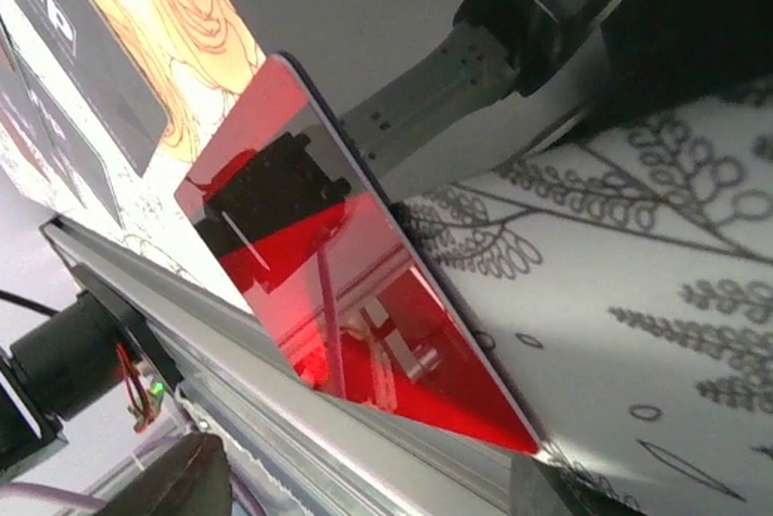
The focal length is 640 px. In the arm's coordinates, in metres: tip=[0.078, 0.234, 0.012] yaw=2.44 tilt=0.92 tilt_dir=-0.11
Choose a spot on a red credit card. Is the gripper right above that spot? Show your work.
Red credit card: pixel (279, 197)
Spot straight below the gripper: (417, 418)
Error right in the image ≈ -0.030 m
Error up in the image ≈ 0.027 m
Image right, in the arm's axes = (cos(yaw), sin(yaw)) = (cos(2.44), sin(2.44)) = (-0.764, 0.645)
Image up, in the arm's axes = (-sin(yaw), cos(yaw)) = (-0.645, -0.764)
Move = error right × image right + error up × image up = -0.030 × (-0.764, 0.645) + 0.027 × (-0.645, -0.764) = (0.006, -0.040) m
Target = tip + move = (0.078, 0.234) + (0.006, -0.040) = (0.084, 0.194) m
Length of the move = √(0.006² + (-0.040)²) = 0.040 m
Lined up (within 0.02 m)? 0.040 ≥ 0.02, so no
